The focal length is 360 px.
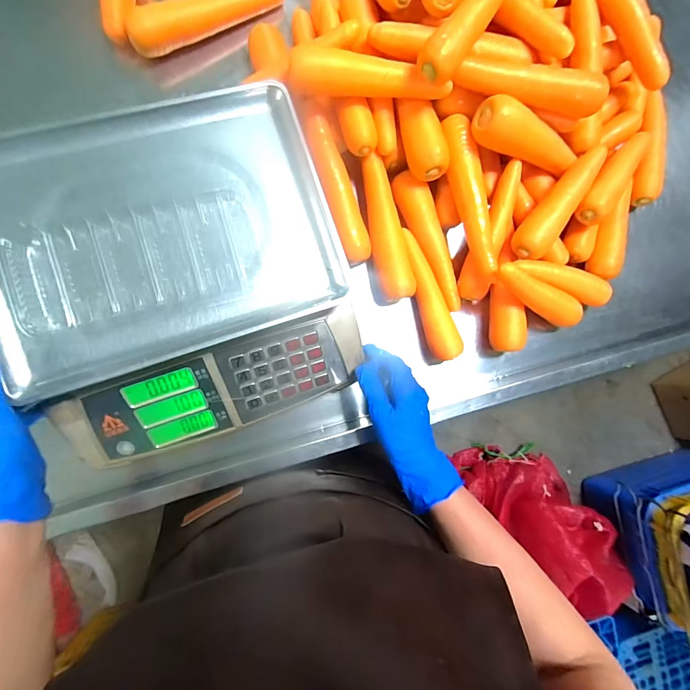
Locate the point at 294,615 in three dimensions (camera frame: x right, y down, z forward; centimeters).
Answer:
(-2.9, 15.7, 21.1)

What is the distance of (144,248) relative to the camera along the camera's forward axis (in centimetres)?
35.8

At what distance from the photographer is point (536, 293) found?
1.530ft

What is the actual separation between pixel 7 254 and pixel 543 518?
54.13 inches

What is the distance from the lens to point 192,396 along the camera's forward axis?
1.356ft

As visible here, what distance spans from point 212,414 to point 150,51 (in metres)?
0.47

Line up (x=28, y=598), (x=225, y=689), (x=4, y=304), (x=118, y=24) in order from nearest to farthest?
(x=225, y=689) < (x=28, y=598) < (x=4, y=304) < (x=118, y=24)

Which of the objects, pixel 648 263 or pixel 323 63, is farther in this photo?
pixel 648 263

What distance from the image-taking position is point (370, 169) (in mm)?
476

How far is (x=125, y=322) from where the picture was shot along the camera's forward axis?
354 millimetres

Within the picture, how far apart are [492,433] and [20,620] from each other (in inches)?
53.25

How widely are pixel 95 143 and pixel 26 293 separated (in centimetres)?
15.9

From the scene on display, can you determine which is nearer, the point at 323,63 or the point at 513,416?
the point at 323,63

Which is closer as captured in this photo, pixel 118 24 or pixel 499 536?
pixel 499 536

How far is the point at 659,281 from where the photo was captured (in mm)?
604

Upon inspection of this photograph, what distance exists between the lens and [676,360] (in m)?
1.62

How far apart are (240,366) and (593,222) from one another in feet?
1.66

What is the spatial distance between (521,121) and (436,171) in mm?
112

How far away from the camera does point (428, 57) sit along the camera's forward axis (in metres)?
0.39

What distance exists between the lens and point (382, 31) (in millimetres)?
431

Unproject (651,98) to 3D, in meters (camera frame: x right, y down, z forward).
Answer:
(0.495, -0.398, 0.588)

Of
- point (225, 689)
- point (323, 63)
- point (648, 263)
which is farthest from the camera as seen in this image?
point (648, 263)

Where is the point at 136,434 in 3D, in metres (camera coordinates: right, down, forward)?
(-0.233, 0.100, 0.407)
